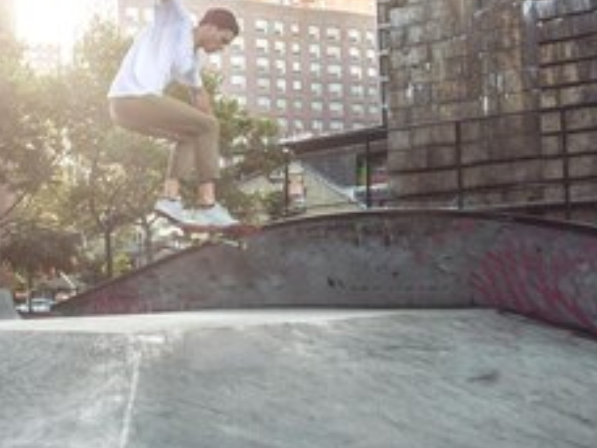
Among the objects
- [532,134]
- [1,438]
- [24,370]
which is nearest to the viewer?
[1,438]

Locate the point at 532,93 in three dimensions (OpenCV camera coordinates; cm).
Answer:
(324, -188, 1465)

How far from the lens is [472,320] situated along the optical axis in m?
6.74

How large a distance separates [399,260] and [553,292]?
141cm

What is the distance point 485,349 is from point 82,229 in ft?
153

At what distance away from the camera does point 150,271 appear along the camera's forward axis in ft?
33.6

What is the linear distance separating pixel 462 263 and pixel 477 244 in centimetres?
23

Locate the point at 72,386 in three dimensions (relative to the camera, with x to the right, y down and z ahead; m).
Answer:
(-0.85, 0.61, 3.67)

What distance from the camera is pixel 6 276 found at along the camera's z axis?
69.4 m

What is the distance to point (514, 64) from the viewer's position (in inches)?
586

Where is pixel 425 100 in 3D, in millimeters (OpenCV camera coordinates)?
(1933, -1945, 15935)

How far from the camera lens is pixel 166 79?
23.8 ft

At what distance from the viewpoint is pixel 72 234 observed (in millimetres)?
56056

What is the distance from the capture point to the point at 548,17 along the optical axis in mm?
14503

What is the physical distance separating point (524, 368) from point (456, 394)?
98 cm

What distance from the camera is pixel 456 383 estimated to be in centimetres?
517

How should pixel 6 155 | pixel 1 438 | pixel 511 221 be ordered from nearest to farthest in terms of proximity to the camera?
pixel 1 438
pixel 511 221
pixel 6 155

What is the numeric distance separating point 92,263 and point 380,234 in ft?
180

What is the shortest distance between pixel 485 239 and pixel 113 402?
5260 mm

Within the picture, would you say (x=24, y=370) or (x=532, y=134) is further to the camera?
(x=532, y=134)

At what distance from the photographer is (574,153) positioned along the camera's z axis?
13.8 metres

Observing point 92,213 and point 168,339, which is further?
point 92,213

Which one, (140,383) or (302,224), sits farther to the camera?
(302,224)
